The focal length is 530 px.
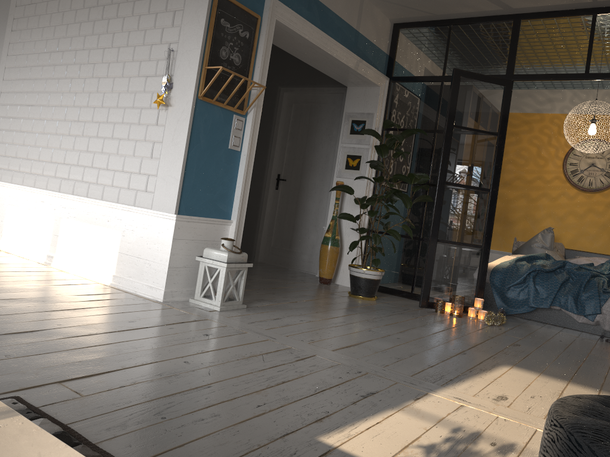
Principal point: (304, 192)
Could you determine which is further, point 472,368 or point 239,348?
point 472,368

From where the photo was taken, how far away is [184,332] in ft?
9.40

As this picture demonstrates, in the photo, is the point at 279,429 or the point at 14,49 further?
the point at 14,49

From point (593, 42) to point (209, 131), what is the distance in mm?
3607

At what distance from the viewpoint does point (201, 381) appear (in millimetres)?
2147

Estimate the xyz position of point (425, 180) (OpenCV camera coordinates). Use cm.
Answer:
(120, -12, 525)

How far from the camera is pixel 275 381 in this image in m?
2.29

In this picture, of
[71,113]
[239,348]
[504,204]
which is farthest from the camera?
[504,204]

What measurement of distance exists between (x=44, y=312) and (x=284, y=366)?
135cm

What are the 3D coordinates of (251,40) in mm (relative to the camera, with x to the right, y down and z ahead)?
(-409, -1158, 4000)

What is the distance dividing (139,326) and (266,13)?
2.51 m

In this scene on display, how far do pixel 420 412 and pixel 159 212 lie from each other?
2.21 metres

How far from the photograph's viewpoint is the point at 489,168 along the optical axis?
5.13m

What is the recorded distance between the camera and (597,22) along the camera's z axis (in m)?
4.83

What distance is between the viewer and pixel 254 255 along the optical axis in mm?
6849

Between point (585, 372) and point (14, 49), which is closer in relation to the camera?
point (585, 372)

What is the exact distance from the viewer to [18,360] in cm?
208

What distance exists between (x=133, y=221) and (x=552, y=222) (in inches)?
229

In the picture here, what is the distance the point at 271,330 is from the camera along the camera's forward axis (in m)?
3.21

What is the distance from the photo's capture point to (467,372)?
2.93 m

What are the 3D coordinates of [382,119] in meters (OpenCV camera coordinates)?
(0.87, -0.81, 5.87)

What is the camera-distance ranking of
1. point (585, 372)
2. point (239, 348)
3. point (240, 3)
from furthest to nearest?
point (240, 3)
point (585, 372)
point (239, 348)

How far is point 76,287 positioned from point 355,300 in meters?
2.42
